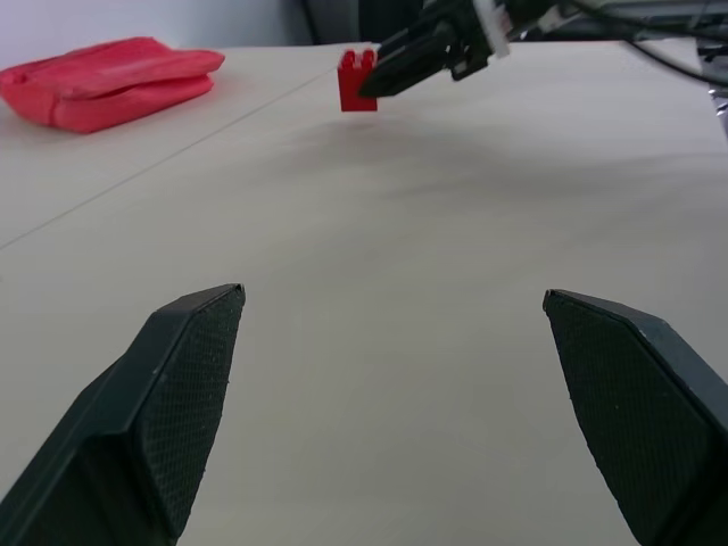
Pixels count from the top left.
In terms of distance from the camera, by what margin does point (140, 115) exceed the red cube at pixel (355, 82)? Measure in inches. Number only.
5.9
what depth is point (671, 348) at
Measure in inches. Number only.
2.7
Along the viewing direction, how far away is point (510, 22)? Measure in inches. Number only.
12.0
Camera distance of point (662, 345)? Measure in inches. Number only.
2.7
